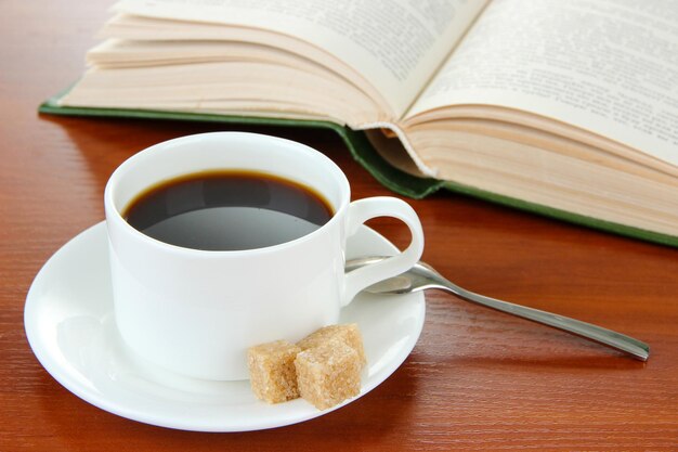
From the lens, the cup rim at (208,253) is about 42.9 cm away.
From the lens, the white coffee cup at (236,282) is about 43.5 cm away.
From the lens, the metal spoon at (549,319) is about 50.8 cm away.
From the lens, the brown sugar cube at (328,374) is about 42.8 cm away.
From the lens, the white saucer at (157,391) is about 44.6 cm away.
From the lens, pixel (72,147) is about 65.0 cm away.
